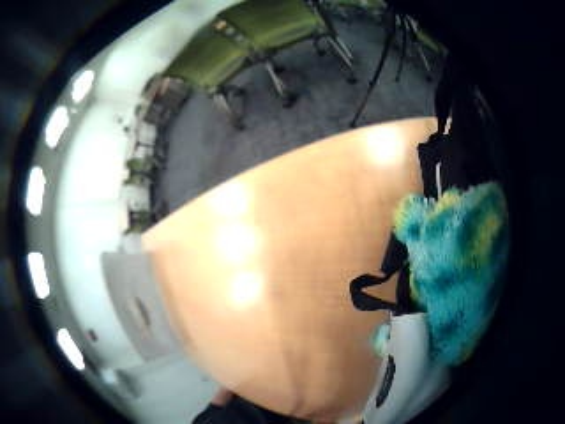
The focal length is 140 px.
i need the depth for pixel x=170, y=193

The distance from the camera to pixel x=170, y=193 is 1951 mm.

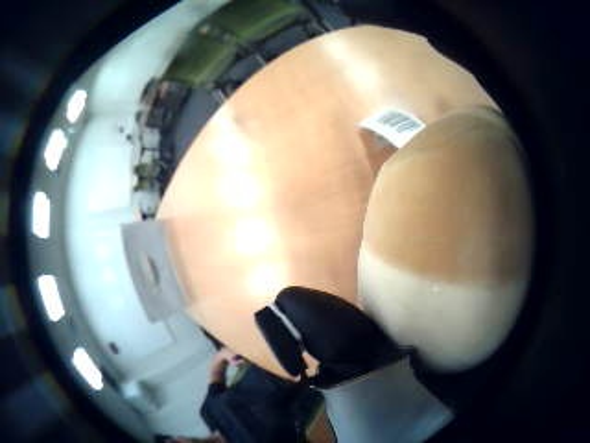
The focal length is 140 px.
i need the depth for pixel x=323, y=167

The distance from the camera to pixel x=323, y=167 is 95 mm.

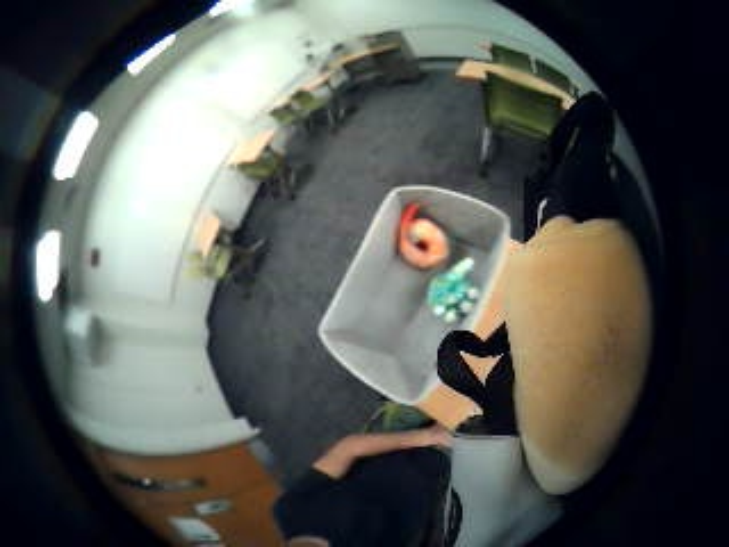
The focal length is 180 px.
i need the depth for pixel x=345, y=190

The distance from the camera to pixel x=345, y=190 is 1622 mm.

